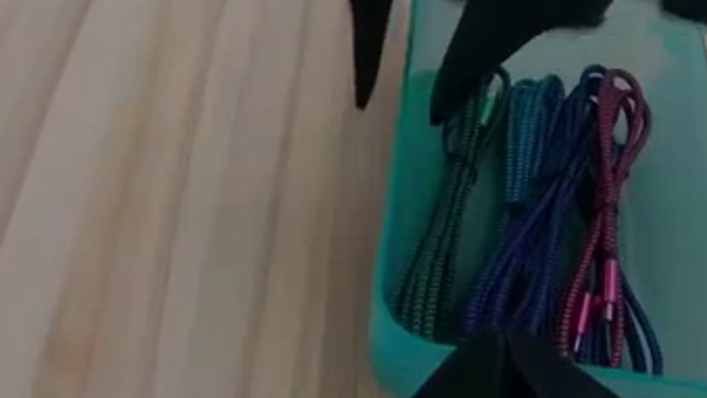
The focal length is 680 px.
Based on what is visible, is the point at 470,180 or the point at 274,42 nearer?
the point at 470,180

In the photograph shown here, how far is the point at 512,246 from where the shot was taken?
0.26m

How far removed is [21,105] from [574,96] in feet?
0.77

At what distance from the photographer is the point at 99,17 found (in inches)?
12.91

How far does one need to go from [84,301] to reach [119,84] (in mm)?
102

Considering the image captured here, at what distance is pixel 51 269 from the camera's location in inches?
10.05

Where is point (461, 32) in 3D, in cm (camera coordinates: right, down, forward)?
(3.8, -5.8, 23.5)

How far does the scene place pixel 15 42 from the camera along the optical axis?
313 millimetres

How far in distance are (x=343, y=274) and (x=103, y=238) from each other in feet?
0.29

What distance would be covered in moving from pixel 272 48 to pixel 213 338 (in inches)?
5.79

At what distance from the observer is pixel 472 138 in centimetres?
29.4

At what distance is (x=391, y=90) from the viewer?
327 mm

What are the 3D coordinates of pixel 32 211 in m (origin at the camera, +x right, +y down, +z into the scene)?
(-0.117, 0.005, 0.268)

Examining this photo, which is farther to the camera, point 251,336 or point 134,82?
point 134,82

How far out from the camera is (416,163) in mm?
289

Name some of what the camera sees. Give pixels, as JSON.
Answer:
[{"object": "USB-C cables", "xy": [541, 201]}]

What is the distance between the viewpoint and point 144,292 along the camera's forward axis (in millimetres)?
255

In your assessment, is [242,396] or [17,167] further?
[17,167]
